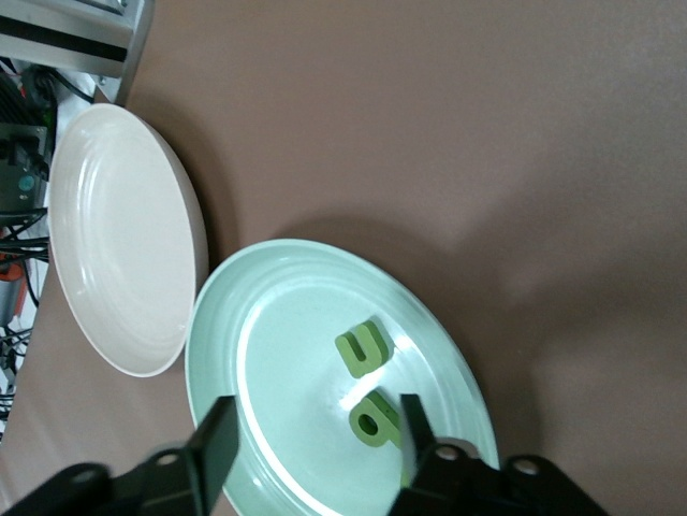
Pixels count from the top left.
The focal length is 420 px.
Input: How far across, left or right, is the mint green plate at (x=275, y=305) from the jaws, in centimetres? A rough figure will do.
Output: 3 cm left
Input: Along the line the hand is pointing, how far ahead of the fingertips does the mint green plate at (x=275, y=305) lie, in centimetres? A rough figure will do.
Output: 8 cm
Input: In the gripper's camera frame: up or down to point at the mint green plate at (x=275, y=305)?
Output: Up
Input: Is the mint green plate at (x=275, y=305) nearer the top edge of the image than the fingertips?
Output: Yes
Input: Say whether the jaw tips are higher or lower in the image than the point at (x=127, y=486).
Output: Higher
